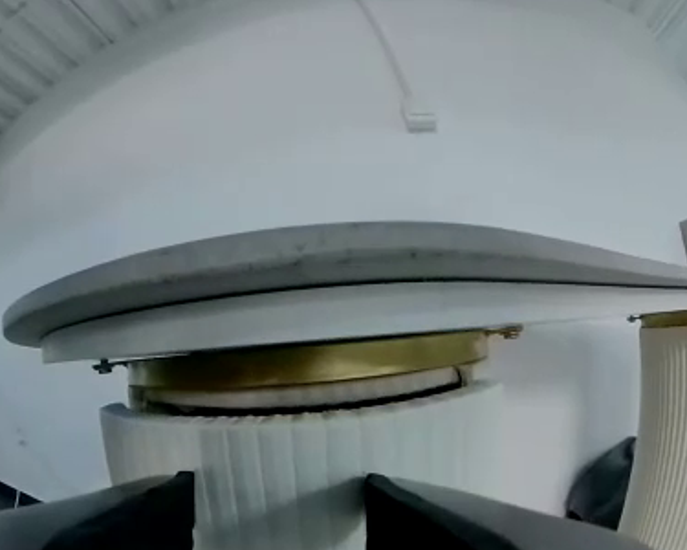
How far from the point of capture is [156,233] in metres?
0.744

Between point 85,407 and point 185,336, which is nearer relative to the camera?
point 185,336

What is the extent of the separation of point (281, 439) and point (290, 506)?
0.029 metres

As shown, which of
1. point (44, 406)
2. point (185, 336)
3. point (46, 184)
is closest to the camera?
point (185, 336)

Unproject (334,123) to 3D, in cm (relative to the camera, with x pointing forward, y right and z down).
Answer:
(81.9, -1.2, -45.0)

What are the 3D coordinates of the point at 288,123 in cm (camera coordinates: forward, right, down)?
(82.6, -14.8, -47.0)

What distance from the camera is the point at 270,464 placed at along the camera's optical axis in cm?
8.1

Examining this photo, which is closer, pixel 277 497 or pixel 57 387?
pixel 277 497

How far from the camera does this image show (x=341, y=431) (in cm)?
8.9

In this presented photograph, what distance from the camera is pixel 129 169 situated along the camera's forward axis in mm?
820

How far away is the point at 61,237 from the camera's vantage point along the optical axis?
768 mm

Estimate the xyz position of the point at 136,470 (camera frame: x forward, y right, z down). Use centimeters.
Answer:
(7.0, -7.9, 7.5)

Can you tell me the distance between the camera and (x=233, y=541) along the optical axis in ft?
0.234

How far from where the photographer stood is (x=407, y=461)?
0.094 meters

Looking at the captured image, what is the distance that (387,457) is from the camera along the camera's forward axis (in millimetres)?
92

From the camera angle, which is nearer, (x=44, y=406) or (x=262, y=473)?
(x=262, y=473)

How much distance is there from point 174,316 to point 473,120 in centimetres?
100.3

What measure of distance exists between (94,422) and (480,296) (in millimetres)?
1094

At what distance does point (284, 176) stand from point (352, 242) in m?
0.766

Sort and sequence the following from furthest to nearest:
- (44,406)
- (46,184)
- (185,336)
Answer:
(46,184) > (44,406) > (185,336)

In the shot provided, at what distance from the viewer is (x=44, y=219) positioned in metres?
0.802

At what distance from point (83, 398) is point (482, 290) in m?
1.122

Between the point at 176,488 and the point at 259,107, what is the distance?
40.50 inches
